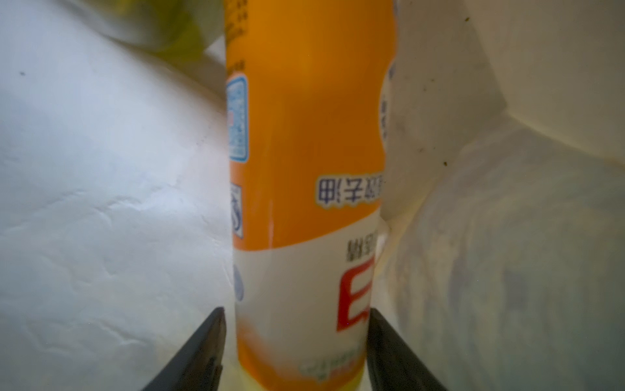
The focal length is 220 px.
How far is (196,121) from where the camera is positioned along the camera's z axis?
0.309ft

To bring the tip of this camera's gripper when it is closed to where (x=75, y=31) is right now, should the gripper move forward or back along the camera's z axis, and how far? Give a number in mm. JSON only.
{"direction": "back", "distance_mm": 18}

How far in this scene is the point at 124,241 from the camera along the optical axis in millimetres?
112

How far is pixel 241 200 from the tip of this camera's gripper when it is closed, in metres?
0.06

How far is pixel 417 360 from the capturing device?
6.6cm

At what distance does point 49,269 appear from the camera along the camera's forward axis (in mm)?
109

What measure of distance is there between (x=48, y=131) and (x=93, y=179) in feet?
0.07

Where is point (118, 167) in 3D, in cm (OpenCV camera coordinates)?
(-8.1, -1.2, 9.8)

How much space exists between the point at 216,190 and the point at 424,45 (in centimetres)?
12.6

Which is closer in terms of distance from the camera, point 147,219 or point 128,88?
point 128,88

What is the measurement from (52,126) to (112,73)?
34 mm

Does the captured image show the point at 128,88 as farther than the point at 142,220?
No

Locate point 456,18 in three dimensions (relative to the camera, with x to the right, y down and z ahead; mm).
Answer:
(78, -82, 108)

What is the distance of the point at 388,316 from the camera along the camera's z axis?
14.0 centimetres

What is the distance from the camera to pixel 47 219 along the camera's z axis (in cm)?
10.3

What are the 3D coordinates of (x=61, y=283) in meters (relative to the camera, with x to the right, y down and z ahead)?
(-0.122, 0.042, 0.112)

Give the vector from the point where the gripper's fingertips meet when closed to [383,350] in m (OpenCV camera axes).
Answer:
(0.029, -0.001, -0.019)

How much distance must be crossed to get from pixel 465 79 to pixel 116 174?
7.19 inches

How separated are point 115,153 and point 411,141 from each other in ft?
0.49

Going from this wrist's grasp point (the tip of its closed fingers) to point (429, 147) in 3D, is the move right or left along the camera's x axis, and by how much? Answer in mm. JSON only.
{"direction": "right", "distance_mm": 77}

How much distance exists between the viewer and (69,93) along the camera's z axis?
0.08 metres

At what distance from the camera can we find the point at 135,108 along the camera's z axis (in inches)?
3.43

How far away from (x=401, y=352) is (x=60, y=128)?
149mm

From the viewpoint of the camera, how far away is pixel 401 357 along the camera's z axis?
67 millimetres
